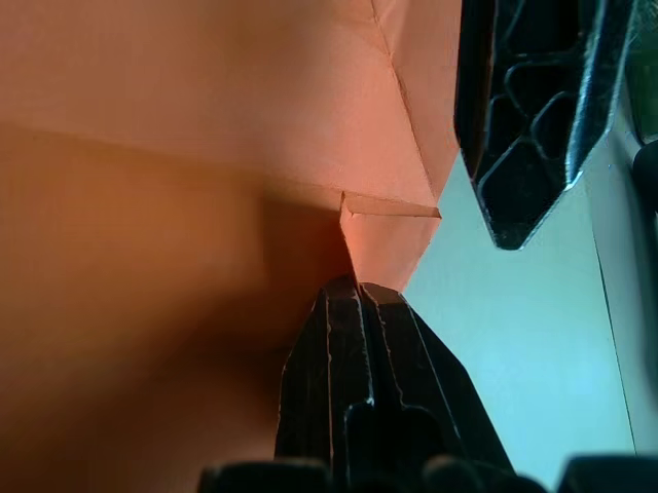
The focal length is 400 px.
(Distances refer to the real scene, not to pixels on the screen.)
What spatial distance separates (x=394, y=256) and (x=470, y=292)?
0.037 m

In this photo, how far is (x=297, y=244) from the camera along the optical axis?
0.099 meters

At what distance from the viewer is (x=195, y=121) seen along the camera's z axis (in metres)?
0.087

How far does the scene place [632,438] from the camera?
0.208 m

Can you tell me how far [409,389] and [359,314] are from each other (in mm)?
18

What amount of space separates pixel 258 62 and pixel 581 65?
72 millimetres

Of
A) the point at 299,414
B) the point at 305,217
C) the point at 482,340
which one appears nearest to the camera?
the point at 299,414

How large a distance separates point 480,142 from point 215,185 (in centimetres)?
5.5

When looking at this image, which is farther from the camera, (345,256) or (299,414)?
(345,256)

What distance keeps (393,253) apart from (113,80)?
81 mm

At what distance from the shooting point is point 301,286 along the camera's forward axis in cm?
9.7

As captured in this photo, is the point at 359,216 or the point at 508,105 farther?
the point at 359,216

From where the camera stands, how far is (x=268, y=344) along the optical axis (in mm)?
89

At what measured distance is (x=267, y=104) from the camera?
101 mm

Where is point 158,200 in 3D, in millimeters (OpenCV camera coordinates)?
(-34, -9, 80)

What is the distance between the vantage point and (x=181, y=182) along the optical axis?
8.3cm

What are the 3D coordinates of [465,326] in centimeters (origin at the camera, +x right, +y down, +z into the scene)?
(4.4, 2.7, 13.1)

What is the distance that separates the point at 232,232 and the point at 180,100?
30 millimetres

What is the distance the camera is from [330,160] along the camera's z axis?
4.40 inches

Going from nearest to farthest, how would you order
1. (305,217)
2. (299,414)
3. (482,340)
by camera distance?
(299,414)
(305,217)
(482,340)

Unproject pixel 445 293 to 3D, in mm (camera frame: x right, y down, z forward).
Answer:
(37, 16, 127)

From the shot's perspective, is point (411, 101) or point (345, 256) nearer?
point (345, 256)

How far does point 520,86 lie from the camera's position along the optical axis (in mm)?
66
